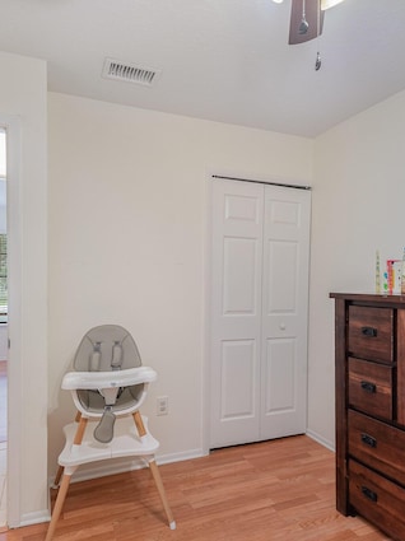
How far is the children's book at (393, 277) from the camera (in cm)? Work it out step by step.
Opposite edges: (394, 259), (392, 295)
Actual span ≈ 20.0 cm
Span in pixels = √((394 - 392)² + (295 - 259)²) = 36 px
Focal length ≈ 360 px
Distance from the camera = focal length × actual span / span in pixels = 360 × 20.0 / 36 = 200.0 cm
